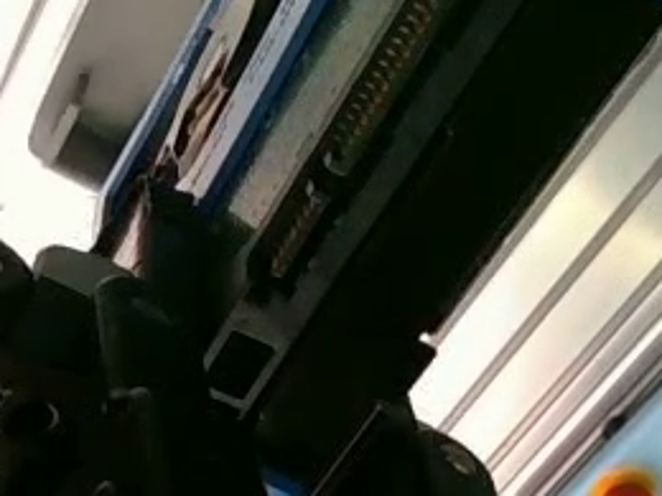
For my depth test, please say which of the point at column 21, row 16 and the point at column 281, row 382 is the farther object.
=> point at column 21, row 16
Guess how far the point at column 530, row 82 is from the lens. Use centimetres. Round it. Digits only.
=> 11
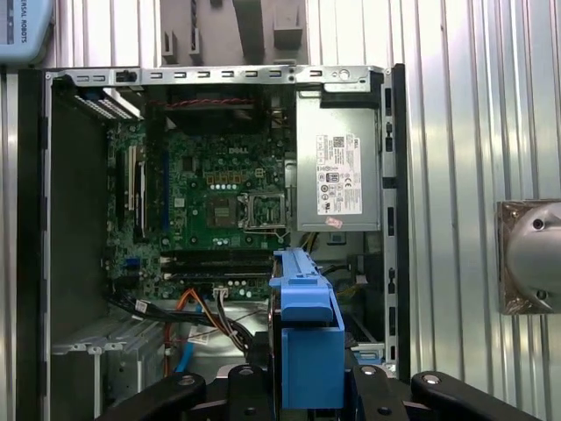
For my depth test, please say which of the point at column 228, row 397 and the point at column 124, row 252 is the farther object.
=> point at column 124, row 252
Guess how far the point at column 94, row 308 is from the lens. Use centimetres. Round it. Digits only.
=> 43
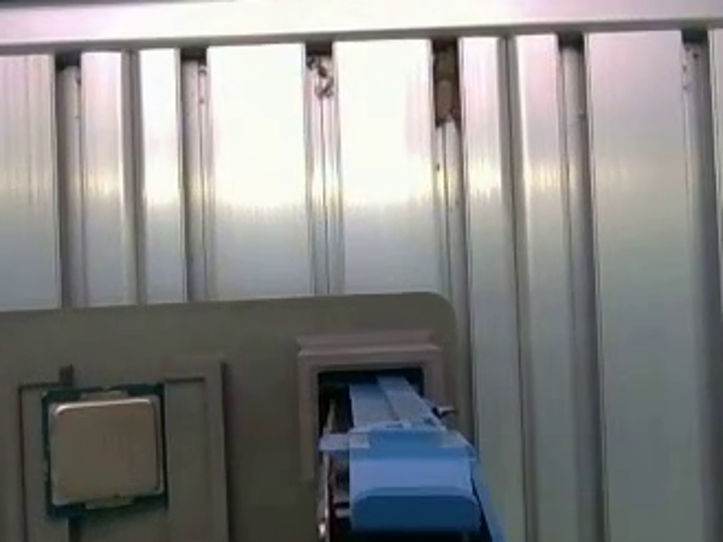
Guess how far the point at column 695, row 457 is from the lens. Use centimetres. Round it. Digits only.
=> 28
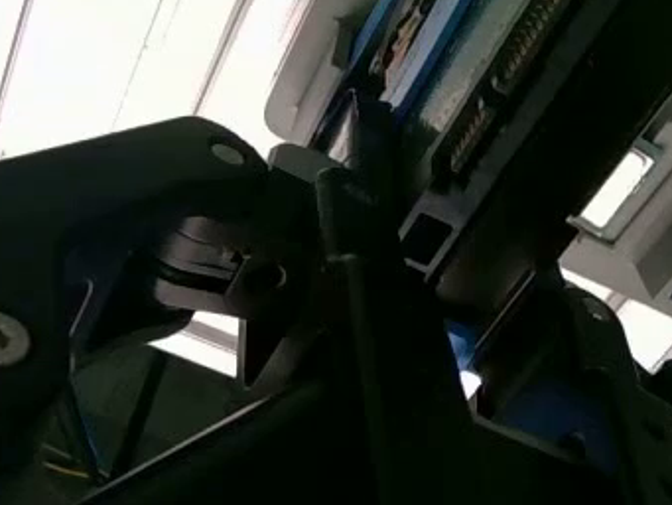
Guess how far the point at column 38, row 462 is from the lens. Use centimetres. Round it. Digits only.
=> 7
